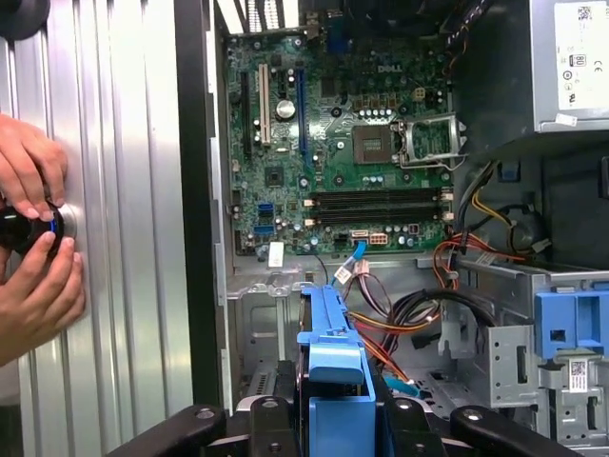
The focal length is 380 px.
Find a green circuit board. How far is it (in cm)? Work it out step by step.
Location: (328, 143)
Edges: (338, 52), (342, 251)
Apparent size = √((342 − 338)² + (251 − 52)²) = 199 px
Real size ≈ 22.0 cm
Distance from the camera = focal length × real size ÷ apparent size = 380 × 22.0 ÷ 199 = 42.0 cm
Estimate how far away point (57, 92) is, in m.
0.435
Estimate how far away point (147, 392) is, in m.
0.442
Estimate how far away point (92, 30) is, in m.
0.434
